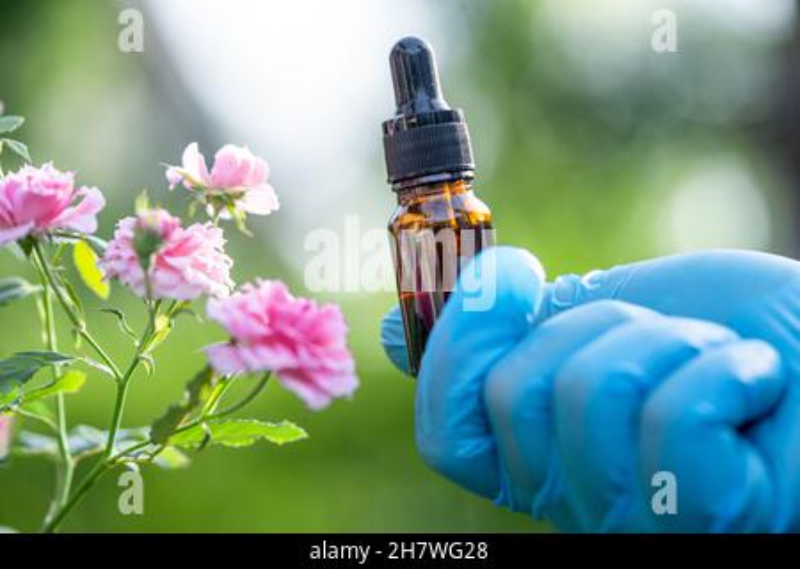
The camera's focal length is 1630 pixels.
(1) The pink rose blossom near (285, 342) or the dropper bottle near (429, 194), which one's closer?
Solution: the pink rose blossom
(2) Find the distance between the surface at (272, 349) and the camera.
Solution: 0.361 m
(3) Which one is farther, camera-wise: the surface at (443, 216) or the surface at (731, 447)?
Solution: the surface at (443, 216)
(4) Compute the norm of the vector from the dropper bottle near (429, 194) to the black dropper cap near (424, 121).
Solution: 0.020 m
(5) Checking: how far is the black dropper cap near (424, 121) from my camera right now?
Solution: 0.419 m
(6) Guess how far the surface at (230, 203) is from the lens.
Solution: 0.413 m
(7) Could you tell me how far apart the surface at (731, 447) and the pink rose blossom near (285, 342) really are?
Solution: 0.101 m
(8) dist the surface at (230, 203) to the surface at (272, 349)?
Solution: 0.065 m
